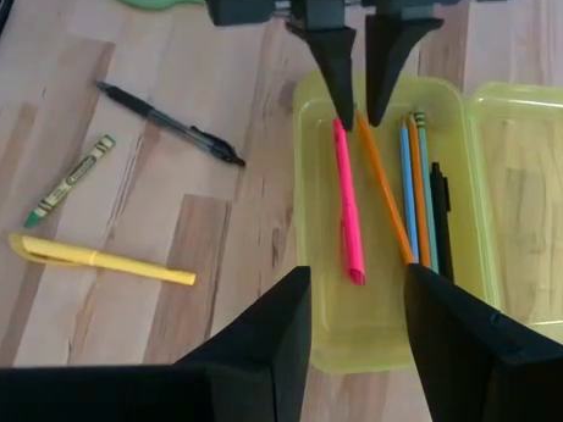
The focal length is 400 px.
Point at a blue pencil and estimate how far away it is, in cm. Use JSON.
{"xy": [410, 218], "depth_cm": 31.7}
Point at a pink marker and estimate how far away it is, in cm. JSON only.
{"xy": [351, 222], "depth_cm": 30.5}
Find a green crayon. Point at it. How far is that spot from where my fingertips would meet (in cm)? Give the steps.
Where the fingertips would meet: at (356, 279), depth ≈ 10.9 cm
Green crayon: at (104, 145), depth ≈ 31.3 cm
Forward = object depth - fingertip depth = 31.3 - 10.9 = 20.4 cm
Right of the fingertips ≈ -18.1 cm
Down from the fingertips ≈ -7.1 cm
Distance = √(forward² + right² + down²) = √(20.4² + (-18.1)² + (-7.1)²) = 28.2 cm
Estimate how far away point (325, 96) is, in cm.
33.8
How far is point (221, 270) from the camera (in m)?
0.303
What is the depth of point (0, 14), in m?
0.323
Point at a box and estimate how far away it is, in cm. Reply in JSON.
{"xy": [551, 217], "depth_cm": 33.5}
